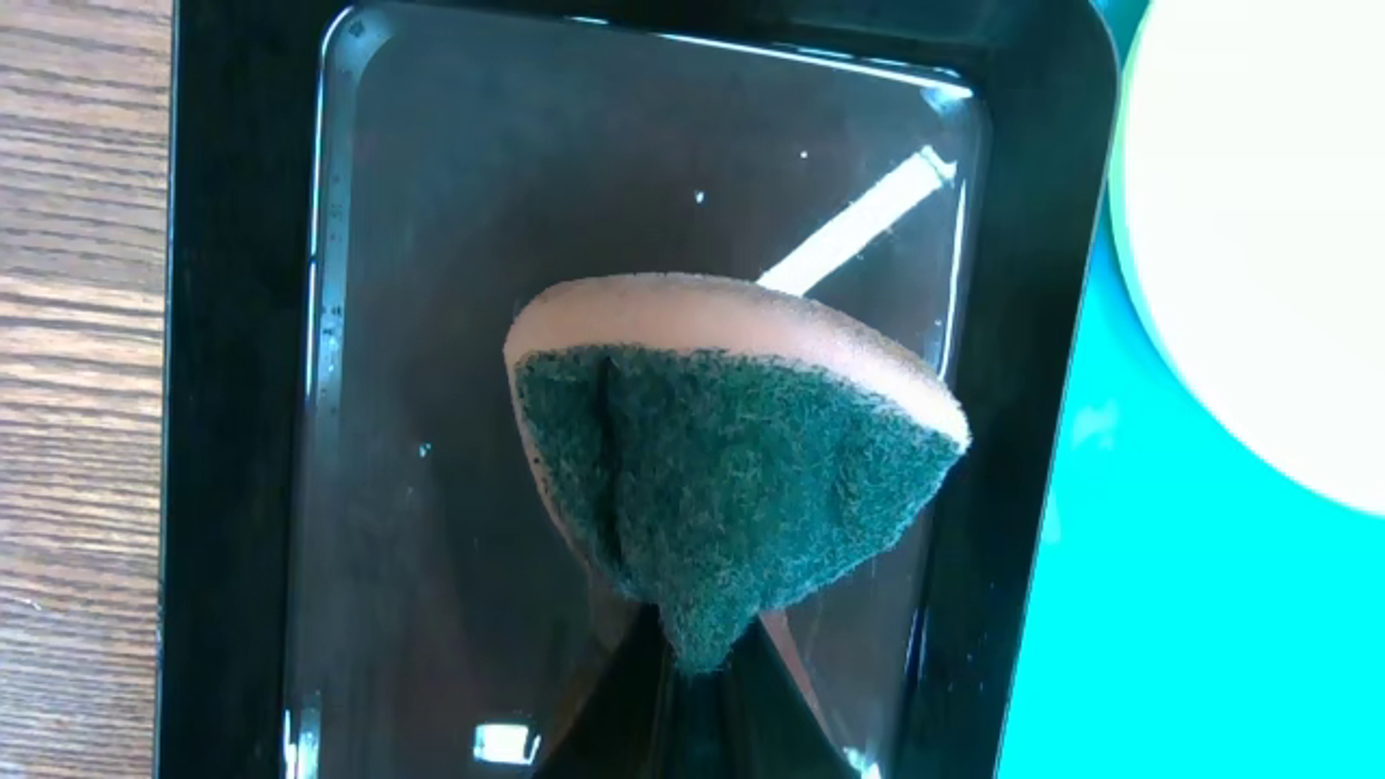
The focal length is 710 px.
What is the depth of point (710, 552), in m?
0.080
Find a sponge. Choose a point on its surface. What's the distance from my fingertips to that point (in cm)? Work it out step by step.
Where the fingertips would meet: pixel (688, 639), depth: about 9.5 cm
Sponge: pixel (743, 431), depth: about 7.8 cm
Forward = object depth - fingertip depth = 7.8 - 9.5 = -1.7 cm
Right of the fingertips: about 0.6 cm
Down from the fingertips: about -2.9 cm
Total distance = sqrt(forward^2 + right^2 + down^2) = sqrt((-1.7)^2 + 0.6^2 + (-2.9)^2) = 3.4 cm
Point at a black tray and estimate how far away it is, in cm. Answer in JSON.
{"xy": [1026, 50], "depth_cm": 16.0}
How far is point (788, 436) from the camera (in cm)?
7.9
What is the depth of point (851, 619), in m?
0.197
